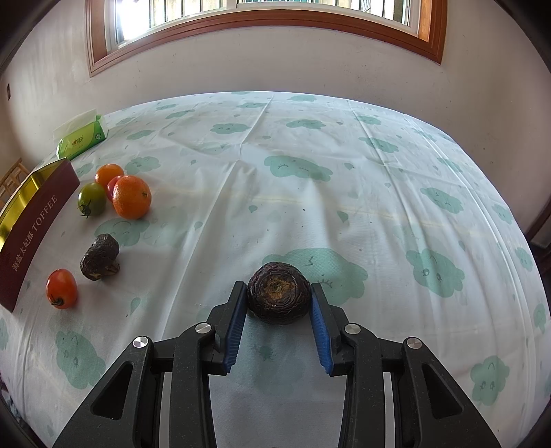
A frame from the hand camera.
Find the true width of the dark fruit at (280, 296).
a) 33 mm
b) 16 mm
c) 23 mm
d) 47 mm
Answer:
a
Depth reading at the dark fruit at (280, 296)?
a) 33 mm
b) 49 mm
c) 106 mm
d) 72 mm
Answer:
c
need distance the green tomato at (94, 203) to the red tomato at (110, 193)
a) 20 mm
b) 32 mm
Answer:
a
